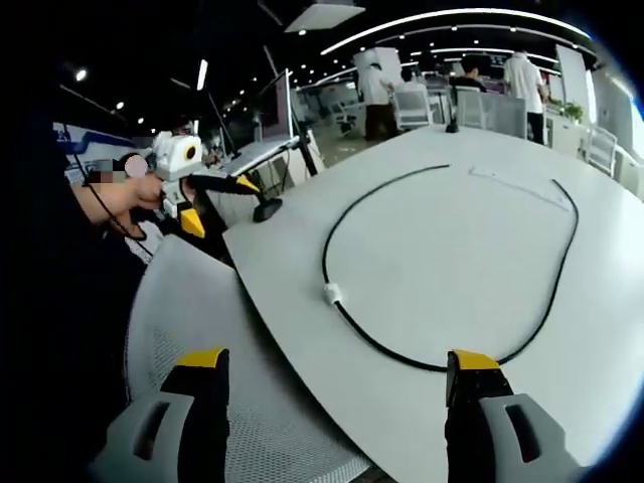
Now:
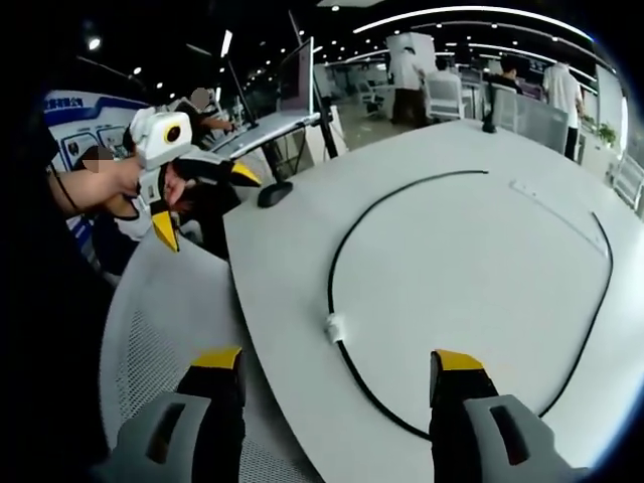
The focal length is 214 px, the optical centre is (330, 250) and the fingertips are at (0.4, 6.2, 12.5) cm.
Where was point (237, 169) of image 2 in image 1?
[241, 181]
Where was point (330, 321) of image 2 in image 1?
[327, 288]
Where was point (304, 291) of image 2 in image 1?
[302, 274]
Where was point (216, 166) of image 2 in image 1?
[223, 180]
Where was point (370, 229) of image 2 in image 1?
[353, 222]
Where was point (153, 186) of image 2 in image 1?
[177, 192]
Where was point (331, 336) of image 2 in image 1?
[329, 300]
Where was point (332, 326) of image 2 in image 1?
[329, 291]
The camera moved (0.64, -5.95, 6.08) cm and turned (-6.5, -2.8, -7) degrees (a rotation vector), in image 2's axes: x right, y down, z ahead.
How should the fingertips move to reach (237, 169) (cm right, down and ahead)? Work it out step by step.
In image 1: (241, 181)
Lens distortion: large, but it mostly cancels out here
With the camera's turn undone = (241, 181) rotated by (6.5, 2.8, 7) degrees = (260, 144)
Shift in y = 144 - 169 = -25 px
Pixels from centre = 144 - 250 = -106 px
Depth = (focal length * move down - pixels from centre * move ahead) / shift = (214 * (-5.95) - (-106) * 6.08) / (-25) = (-1273.3 - (-644.48)) / (-25) = -628.82 / (-25) = 25.2 cm
Right of the camera ~ -12.4 cm
Down from the camera ~ -10.8 cm
From the fingertips = (right, down, depth) - fingertips = (-12.4, -10.8, 25.2) - (0.4, 6.2, 12.5) = (-12.8, -17.0, 12.7) cm
Would closing now pinch that exact spot? no
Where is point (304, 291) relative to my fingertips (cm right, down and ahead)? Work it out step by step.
In image 1: (302, 274)
Lens distortion: small
With the camera's turn undone = (302, 274) rotated by (6.5, 2.8, 7) degrees = (311, 247)
Shift in y = 247 - 291 = -44 px
Pixels from centre = 247 - 250 = -3 px
Depth = (focal length * move down - pixels from centre * move ahead) / shift = (214 * (-5.95) - (-3) * 6.08) / (-44) = (-1273.3 - (-18.24)) / (-44) = -1255.06 / (-44) = 28.5 cm
Right of the camera = (x - centre x) * depth / focal length = (304 - 330) * 28.5 / 214 = -3.5 cm
Down from the camera = (y - centre y) * depth / focal length = (291 - 250) * 28.5 / 214 = 5.5 cm
From the fingertips = (right, down, depth) - fingertips = (-3.5, 5.5, 28.5) - (0.4, 6.2, 12.5) = (-3.9, -0.7, 16.0) cm
Would closing now pinch that exact spot? no
